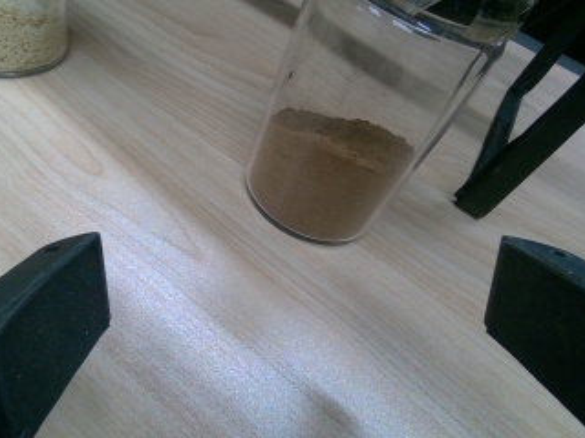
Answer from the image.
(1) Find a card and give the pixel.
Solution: I'd need a view that shows the card, and this one doesn't.
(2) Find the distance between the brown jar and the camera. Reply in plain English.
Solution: In this image, the depth of the brown jar is roughly 12 centimetres.
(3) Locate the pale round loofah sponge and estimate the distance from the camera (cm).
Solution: No pale round loofah sponge in view, so I can't say.
